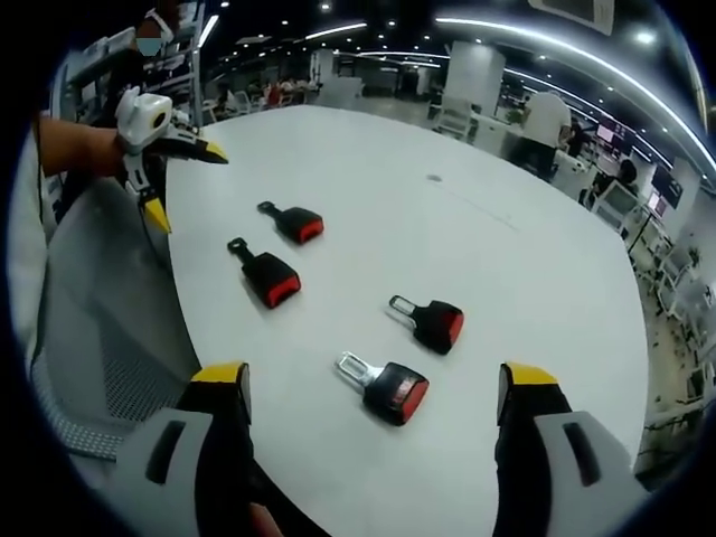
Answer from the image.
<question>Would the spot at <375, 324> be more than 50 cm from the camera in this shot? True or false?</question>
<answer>False</answer>
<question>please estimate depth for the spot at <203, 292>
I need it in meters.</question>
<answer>Its depth is about 0.270 m.</answer>
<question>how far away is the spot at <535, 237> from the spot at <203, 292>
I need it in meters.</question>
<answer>The distance is about 0.691 m.</answer>
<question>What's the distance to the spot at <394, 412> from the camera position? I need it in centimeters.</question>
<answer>Looks like 17.8 cm.</answer>
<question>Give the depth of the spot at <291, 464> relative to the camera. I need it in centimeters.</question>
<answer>14.7 cm from the camera.</answer>
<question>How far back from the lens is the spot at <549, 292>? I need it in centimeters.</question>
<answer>The depth is 33.7 cm.</answer>
